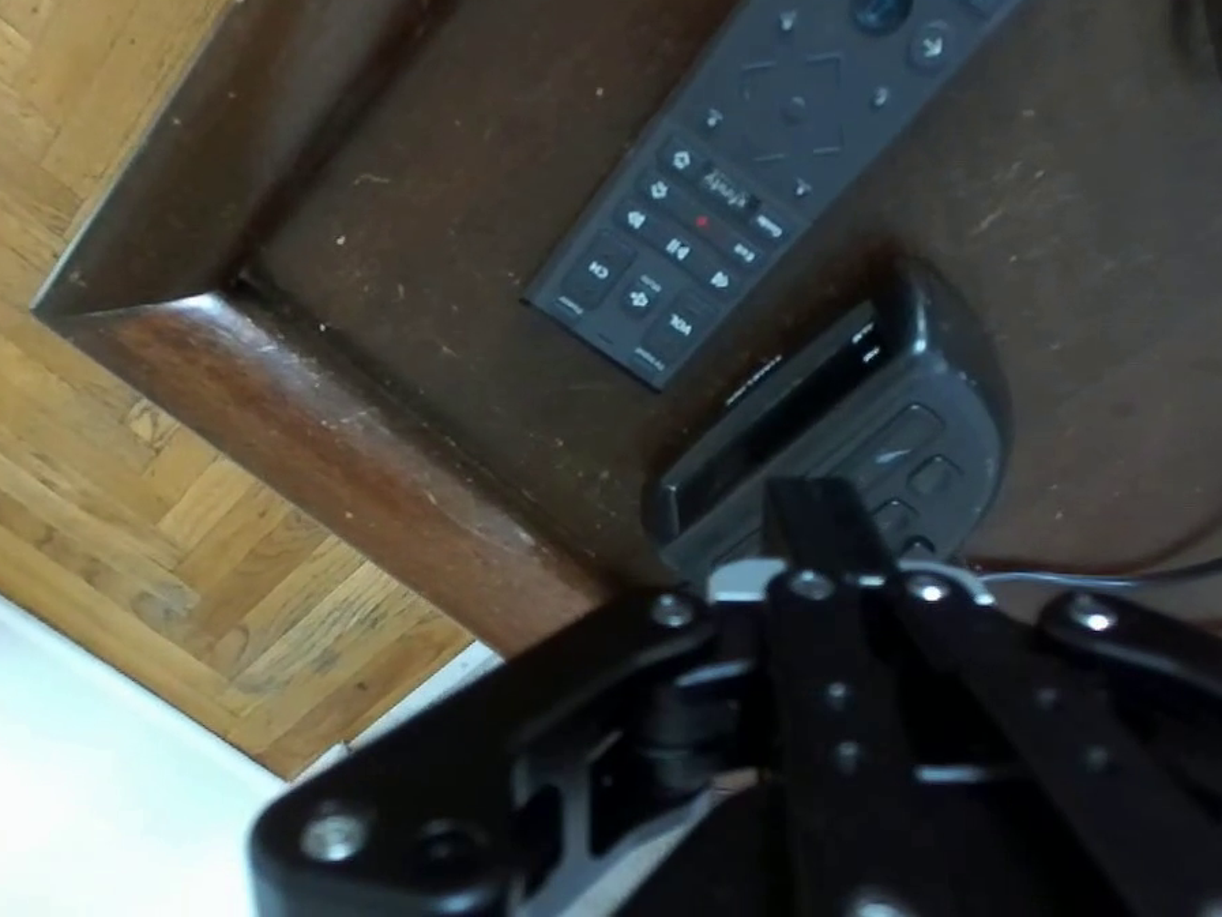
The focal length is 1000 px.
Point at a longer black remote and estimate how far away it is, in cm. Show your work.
Pixel: (868, 12)
Edge pixels: (714, 38), (860, 171)
Size in the image = sqrt((860 - 714)^2 + (171 - 38)^2) = 197 px
True size: about 4.4 cm
Depth = focal length * true size / size in the image = 1000 * 4.4 / 197 = 22.3 cm
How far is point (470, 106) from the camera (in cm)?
24.7
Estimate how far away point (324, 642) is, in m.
1.341
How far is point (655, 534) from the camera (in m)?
0.273
